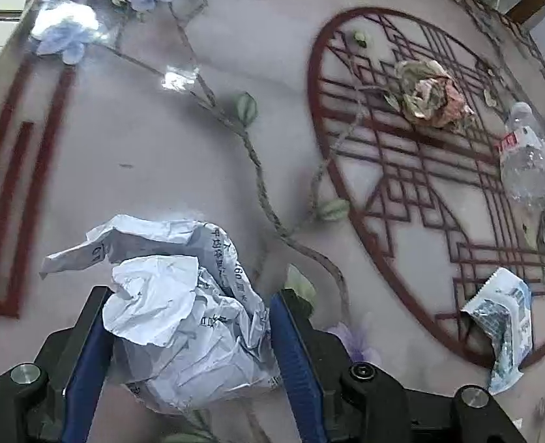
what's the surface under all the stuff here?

It's a pale, shiny surface printed with vines, flowers and a dark red lattice design.

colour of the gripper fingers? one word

Black

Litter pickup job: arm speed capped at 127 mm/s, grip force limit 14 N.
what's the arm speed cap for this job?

The arm speed is capped at 127 mm/s.

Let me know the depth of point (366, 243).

280 millimetres

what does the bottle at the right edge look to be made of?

It looks like clear plastic.

